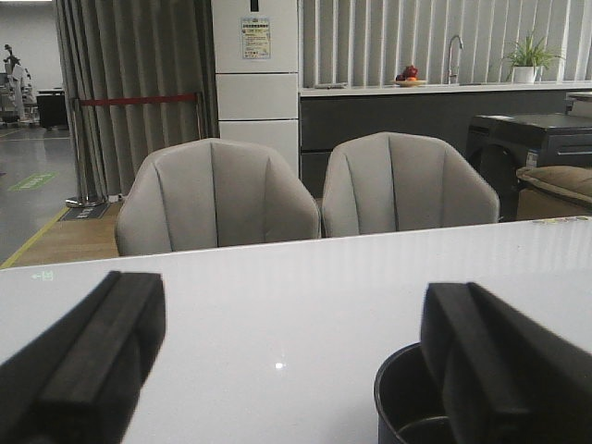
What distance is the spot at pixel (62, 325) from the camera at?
8.7 cm.
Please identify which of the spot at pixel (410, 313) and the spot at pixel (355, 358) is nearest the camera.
The spot at pixel (355, 358).
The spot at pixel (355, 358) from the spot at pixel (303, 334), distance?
8.3 cm.
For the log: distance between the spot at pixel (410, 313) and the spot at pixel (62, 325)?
62.9 cm.
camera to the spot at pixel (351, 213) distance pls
122.1 cm.
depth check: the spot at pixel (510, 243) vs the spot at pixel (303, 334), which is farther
The spot at pixel (510, 243).
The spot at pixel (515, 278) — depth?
76.2 cm.
